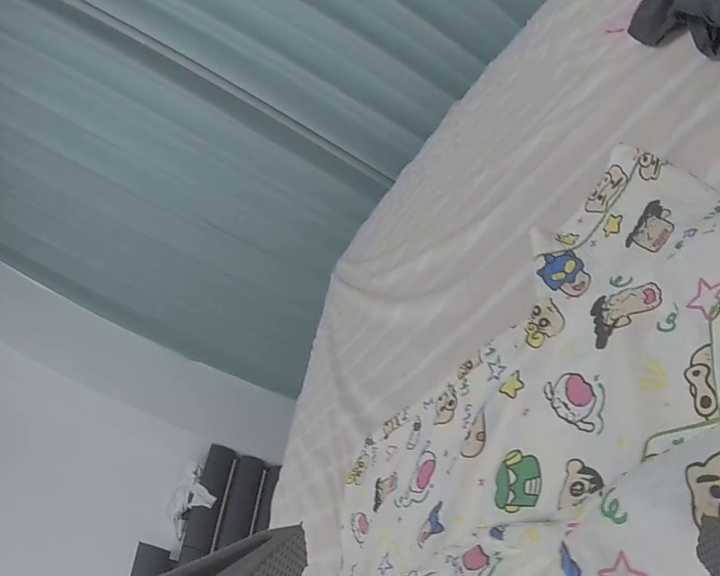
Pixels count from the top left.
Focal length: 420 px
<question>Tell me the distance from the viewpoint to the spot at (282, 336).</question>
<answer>7.7 feet</answer>
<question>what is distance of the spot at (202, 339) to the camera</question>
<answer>7.9 feet</answer>
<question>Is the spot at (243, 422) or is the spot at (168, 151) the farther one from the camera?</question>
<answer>the spot at (243, 422)</answer>
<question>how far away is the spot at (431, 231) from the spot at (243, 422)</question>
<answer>6.9 feet</answer>
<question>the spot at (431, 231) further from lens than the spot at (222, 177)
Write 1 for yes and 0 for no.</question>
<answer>0</answer>
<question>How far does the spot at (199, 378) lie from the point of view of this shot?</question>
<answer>8.2 feet</answer>
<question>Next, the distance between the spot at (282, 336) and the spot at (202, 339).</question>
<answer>1.6 feet</answer>
